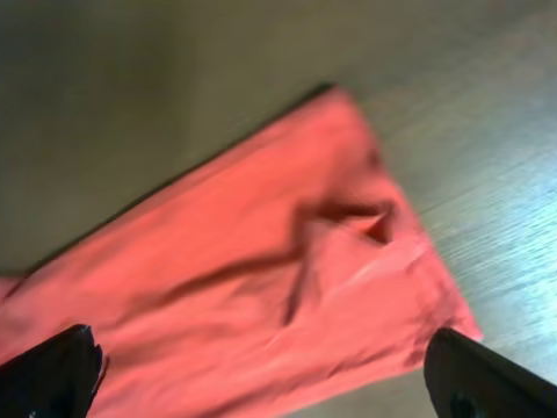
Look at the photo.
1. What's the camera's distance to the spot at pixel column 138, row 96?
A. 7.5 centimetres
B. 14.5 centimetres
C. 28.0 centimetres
C. 28.0 centimetres
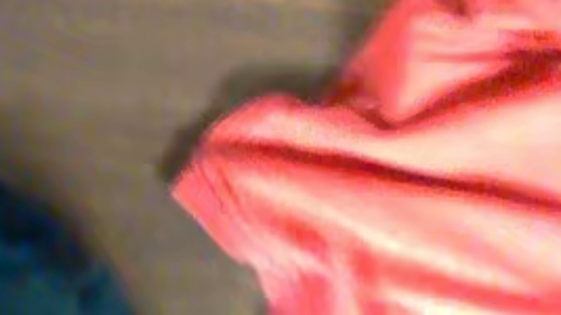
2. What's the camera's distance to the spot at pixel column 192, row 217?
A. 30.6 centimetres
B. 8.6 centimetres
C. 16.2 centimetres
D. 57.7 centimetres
A. 30.6 centimetres
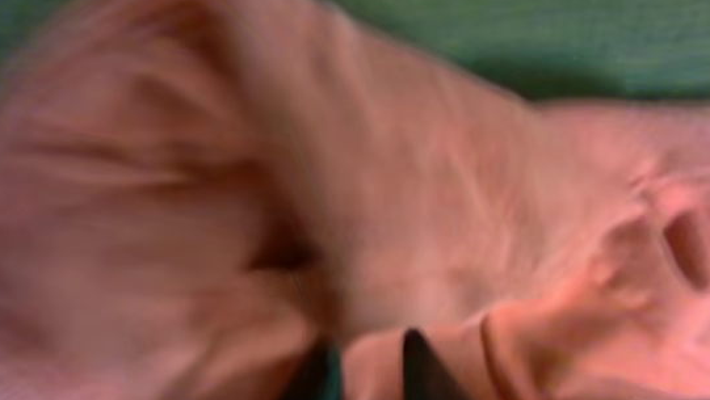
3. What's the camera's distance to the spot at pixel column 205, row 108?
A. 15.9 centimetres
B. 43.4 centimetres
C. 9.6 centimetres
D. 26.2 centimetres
C. 9.6 centimetres
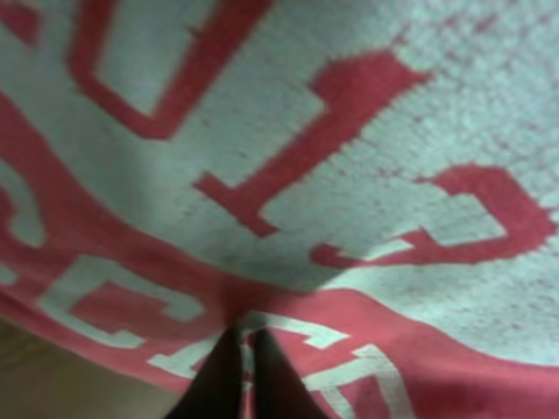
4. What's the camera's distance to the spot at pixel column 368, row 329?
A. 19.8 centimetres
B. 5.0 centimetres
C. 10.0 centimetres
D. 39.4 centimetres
C. 10.0 centimetres
